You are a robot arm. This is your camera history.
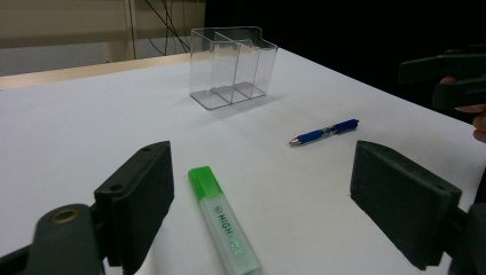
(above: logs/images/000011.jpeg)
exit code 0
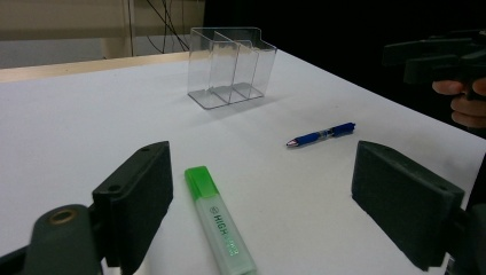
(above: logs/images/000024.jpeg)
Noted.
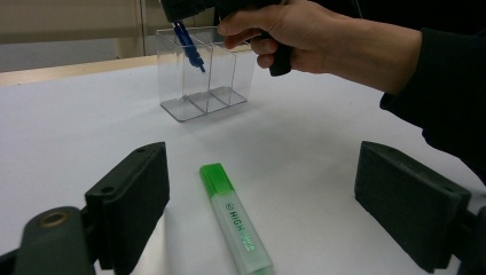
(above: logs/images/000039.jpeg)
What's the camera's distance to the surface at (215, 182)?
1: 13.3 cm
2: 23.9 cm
2: 23.9 cm
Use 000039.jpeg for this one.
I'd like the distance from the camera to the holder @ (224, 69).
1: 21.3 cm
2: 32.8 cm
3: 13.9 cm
2: 32.8 cm
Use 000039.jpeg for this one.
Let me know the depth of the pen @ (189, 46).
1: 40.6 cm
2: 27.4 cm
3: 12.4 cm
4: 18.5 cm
2: 27.4 cm
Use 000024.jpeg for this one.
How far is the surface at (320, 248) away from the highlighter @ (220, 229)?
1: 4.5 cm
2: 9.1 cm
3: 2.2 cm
2: 9.1 cm
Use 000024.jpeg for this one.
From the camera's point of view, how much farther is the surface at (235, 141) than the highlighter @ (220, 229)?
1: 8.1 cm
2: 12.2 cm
2: 12.2 cm
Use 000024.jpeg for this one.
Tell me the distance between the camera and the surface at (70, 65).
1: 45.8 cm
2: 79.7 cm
1: 45.8 cm
